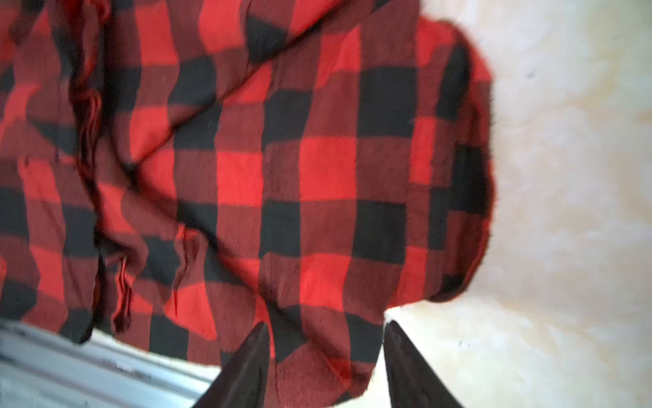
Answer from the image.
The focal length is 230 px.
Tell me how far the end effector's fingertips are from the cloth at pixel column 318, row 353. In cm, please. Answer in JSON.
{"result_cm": 8.7}
